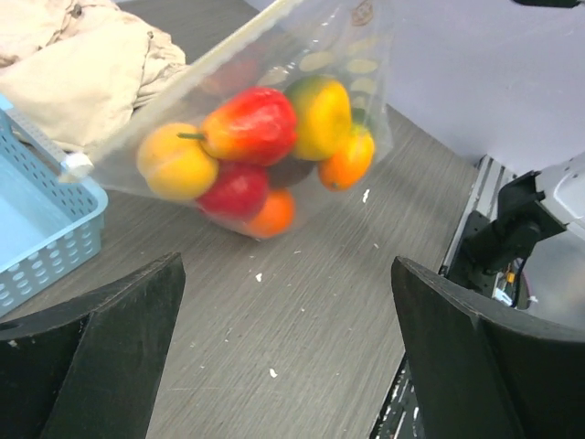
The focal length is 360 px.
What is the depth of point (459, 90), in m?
0.71
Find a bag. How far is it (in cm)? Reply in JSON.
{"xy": [271, 127], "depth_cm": 26.8}
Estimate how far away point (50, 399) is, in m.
0.07
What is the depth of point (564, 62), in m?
0.60
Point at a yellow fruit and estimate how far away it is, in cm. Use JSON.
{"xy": [174, 164], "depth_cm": 26.0}
